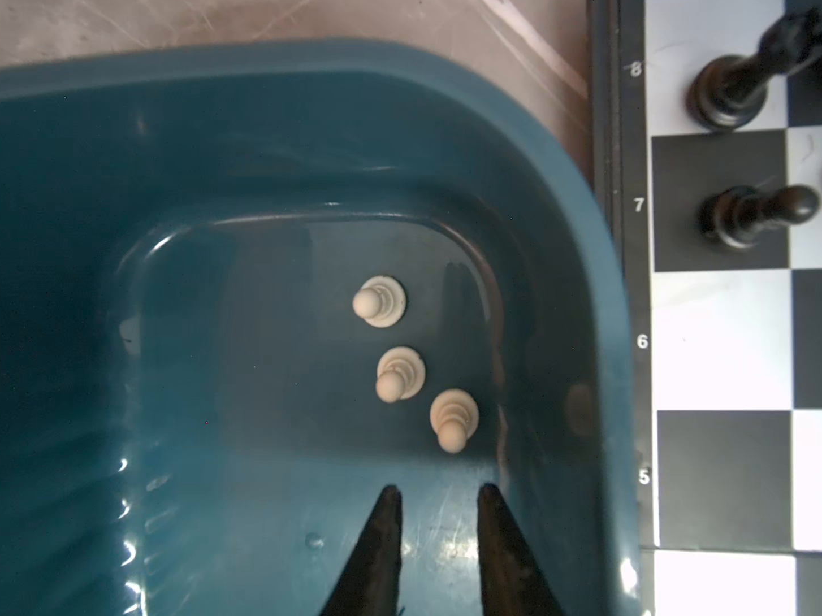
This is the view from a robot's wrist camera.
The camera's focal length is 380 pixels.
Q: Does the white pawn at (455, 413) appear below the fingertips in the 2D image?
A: No.
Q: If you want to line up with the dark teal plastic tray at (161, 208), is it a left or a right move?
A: Left.
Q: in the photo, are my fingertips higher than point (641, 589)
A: Yes.
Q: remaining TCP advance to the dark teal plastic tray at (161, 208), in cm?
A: ~6 centimetres.
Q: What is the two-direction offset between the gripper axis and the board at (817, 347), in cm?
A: Right by 10 centimetres / up by 3 centimetres.
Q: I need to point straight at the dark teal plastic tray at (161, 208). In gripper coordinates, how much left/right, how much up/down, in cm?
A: Left by 9 centimetres / up by 6 centimetres.
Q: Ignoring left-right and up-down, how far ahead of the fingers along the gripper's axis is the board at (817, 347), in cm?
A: ~2 centimetres.
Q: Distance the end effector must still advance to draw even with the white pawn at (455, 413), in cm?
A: ~3 centimetres.
